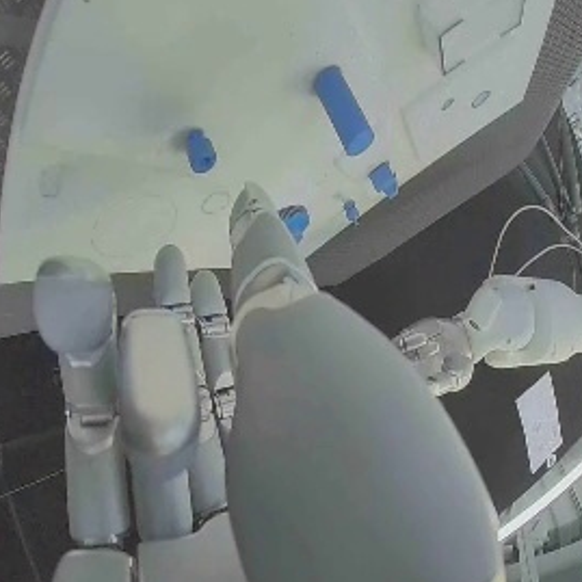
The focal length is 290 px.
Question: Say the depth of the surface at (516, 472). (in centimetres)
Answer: I'd estimate 87.5 cm.

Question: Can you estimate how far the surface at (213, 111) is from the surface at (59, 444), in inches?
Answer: That's roughly 30.8 in.

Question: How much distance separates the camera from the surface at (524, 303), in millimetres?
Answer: It's about 299 mm away.

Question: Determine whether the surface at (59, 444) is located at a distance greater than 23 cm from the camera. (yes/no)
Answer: yes

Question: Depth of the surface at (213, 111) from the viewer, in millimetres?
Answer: Its depth is about 149 mm.

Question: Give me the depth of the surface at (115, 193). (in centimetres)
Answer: Somewhere near 16.0 cm.

